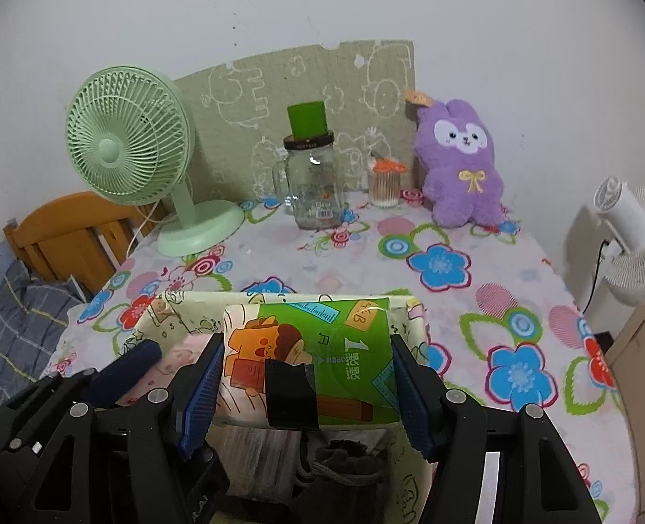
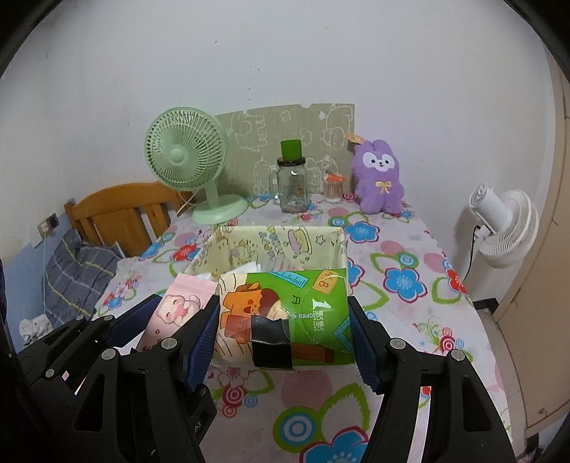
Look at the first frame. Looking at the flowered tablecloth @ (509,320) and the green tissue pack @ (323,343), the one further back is the flowered tablecloth.
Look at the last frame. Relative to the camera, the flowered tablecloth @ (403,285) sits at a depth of 324 mm.
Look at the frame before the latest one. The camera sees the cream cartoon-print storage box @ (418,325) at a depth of 153 mm.
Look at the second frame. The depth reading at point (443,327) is 241 mm.
